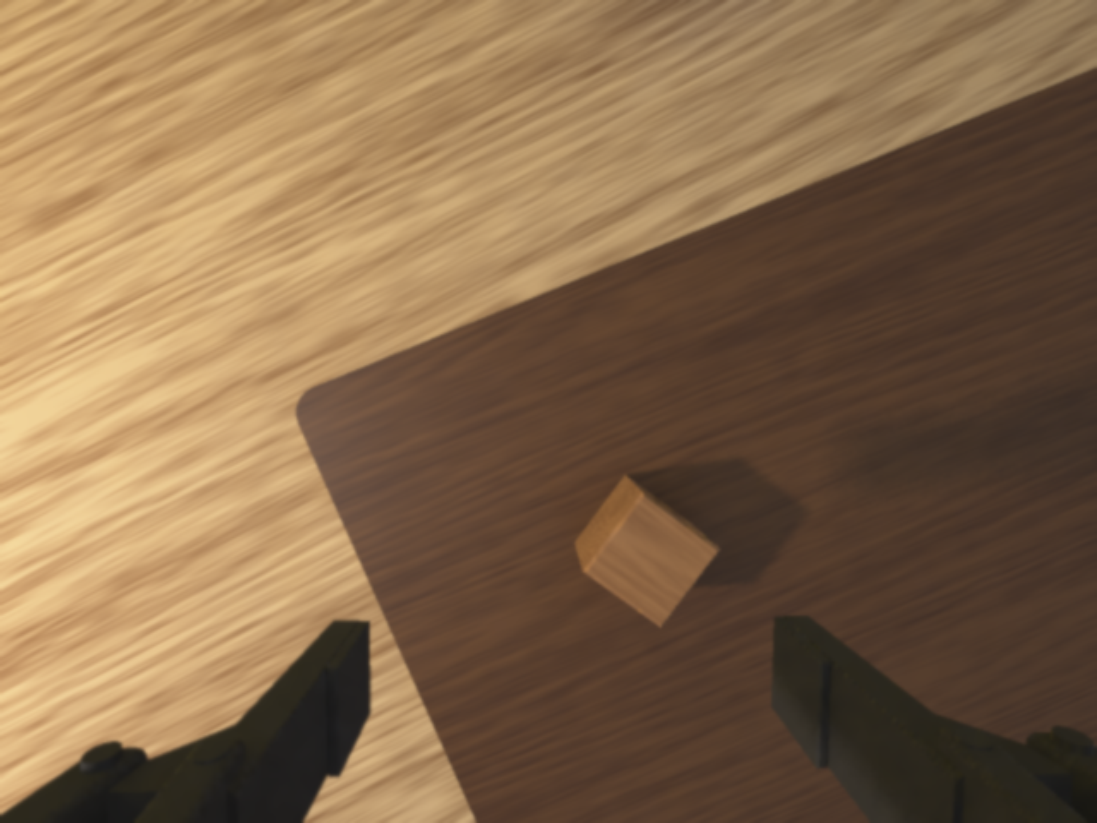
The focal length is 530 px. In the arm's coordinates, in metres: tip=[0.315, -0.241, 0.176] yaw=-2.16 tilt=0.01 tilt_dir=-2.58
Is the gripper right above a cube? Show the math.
Cube: at (643, 551)
Going straight down, the gripper lands at: (550, 518)
Gap right in the picture: about 0.036 m
Gap up in the picture: about -0.003 m
Picture right, in the arm's axes = (cos(yaw), sin(yaw)) = (cos(-2.16), sin(-2.16)) = (-0.556, -0.831)
Picture up, in the arm's axes = (-sin(yaw), cos(yaw)) = (0.831, -0.556)
Move = gap right * picture right + gap up * picture up = 0.036 * (-0.556, -0.831) + (-0.003) * (0.831, -0.556) = (-0.023, -0.028) m
New position = tip + move = (0.315, -0.241) + (-0.023, -0.028) = (0.292, -0.269) m
Length of the move = sqrt((-0.023)^2 + (-0.028)^2) = 0.036 m
Lined up (within 0.02 m)? 0.036 >= 0.02, so no
